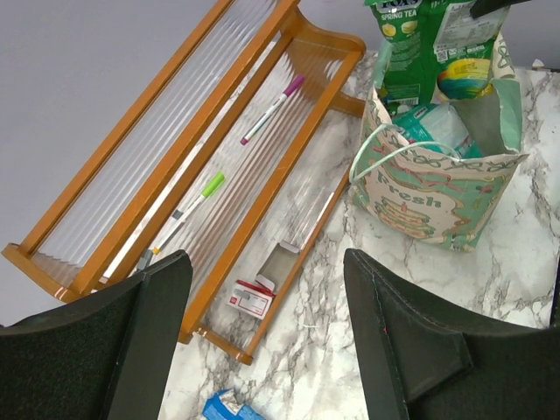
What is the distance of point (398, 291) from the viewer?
0.094 meters

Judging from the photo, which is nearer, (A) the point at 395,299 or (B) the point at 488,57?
(A) the point at 395,299

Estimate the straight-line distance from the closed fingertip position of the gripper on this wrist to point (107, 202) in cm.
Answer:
26.0

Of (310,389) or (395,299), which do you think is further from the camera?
(310,389)

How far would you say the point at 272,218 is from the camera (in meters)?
0.614

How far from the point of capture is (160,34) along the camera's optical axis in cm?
67.1

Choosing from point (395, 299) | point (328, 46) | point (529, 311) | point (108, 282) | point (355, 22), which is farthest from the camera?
point (355, 22)

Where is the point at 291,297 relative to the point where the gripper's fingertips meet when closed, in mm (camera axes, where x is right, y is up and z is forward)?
(21, -113, 400)

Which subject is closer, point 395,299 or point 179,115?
point 395,299

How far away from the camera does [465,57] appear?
1.205 ft

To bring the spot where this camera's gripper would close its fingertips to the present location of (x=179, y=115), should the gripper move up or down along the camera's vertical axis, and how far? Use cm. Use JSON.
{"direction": "up", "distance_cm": 12.4}

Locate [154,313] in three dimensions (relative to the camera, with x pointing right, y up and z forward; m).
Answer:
(-0.040, -0.030, 0.105)

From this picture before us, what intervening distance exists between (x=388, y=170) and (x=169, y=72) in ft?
0.895

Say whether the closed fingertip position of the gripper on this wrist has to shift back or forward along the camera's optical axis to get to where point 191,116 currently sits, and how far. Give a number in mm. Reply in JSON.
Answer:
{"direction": "forward", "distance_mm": 214}

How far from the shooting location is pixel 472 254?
0.514 metres

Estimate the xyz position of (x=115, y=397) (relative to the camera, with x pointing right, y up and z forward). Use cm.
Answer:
(-4.0, -4.3, 8.1)

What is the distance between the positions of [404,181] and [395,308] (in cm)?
31.4

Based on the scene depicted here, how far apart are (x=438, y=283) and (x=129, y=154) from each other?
45.2 centimetres

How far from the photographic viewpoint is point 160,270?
113 millimetres

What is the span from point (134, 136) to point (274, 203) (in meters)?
0.301

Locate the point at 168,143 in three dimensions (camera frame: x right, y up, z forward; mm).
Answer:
(-119, 73, 355)

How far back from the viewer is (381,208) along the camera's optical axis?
487mm

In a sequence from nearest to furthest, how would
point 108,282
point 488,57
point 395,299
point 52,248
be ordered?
1. point 395,299
2. point 52,248
3. point 488,57
4. point 108,282

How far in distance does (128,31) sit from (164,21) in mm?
97

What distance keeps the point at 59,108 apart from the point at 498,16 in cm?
60.0

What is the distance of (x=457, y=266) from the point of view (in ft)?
1.680

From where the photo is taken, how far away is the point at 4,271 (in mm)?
532
